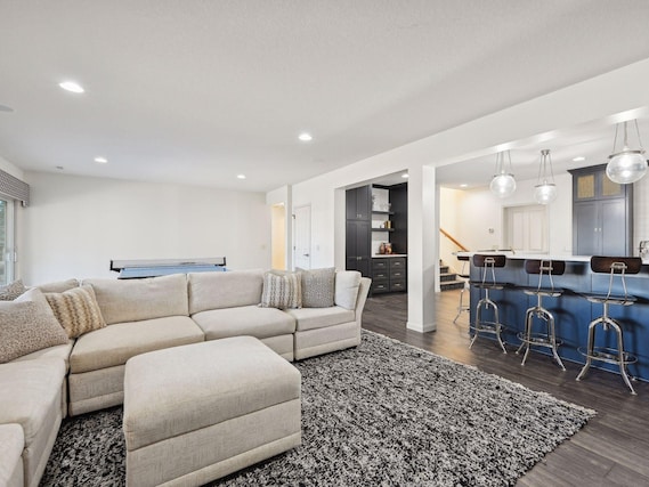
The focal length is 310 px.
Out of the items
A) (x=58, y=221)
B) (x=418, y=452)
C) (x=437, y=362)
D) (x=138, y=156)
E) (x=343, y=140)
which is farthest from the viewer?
(x=58, y=221)

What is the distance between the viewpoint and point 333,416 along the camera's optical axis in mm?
2027

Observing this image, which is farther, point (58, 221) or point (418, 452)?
point (58, 221)

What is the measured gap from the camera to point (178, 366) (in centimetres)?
175

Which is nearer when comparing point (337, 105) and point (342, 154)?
point (337, 105)

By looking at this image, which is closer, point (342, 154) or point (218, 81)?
point (218, 81)

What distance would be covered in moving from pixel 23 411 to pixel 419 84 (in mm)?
3143

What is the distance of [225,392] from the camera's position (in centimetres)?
154

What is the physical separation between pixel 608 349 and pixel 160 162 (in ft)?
20.7

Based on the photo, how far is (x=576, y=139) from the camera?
387 centimetres

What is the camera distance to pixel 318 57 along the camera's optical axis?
87.3 inches

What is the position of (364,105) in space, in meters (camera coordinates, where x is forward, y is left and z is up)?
(2.99, -0.39, 1.34)

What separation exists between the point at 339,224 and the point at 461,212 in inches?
165

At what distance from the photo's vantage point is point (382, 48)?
6.86ft

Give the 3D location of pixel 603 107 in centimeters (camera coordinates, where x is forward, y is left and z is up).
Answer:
(234, -220, 106)

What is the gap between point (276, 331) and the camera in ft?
9.34

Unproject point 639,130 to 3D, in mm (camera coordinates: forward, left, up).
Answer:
(3526, -3746, 1342)

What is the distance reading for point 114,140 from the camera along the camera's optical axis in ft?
13.7

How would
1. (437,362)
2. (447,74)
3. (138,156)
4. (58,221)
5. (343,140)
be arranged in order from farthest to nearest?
1. (58,221)
2. (138,156)
3. (343,140)
4. (437,362)
5. (447,74)

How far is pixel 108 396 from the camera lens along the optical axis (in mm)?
2163

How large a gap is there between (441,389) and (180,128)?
12.5 ft

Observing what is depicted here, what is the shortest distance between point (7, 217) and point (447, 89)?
720 centimetres

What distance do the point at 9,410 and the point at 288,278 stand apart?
219 cm
